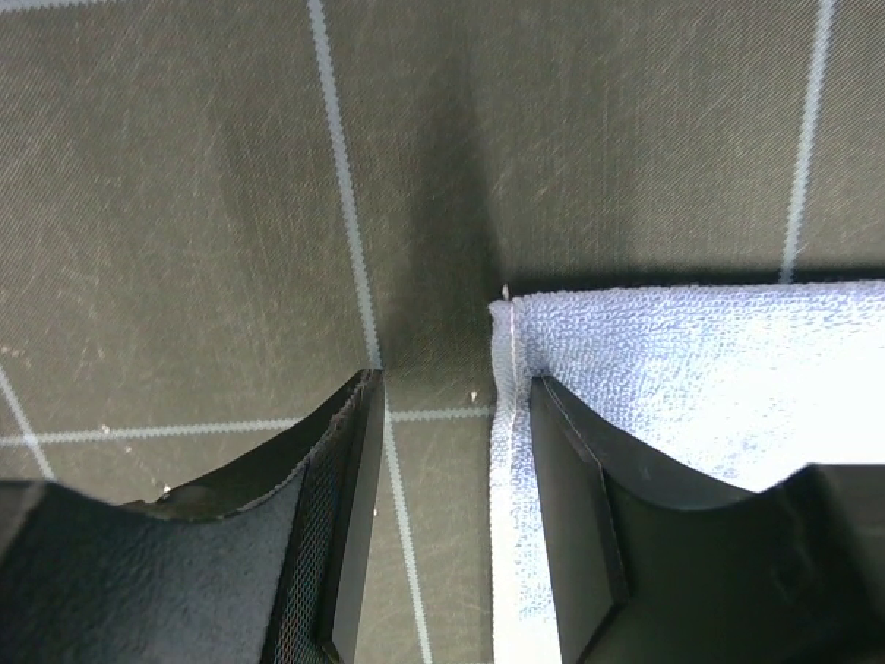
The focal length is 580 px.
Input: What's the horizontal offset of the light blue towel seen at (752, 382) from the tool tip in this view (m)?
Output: 0.077m right.
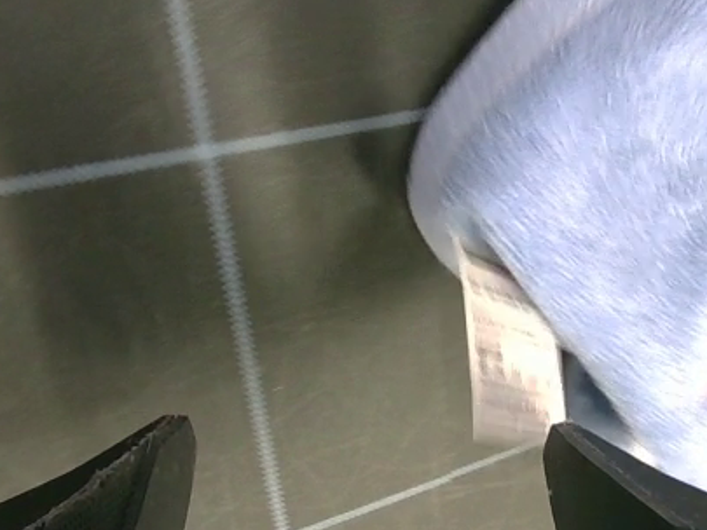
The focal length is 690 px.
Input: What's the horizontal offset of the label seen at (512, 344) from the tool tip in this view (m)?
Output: 0.035m right.
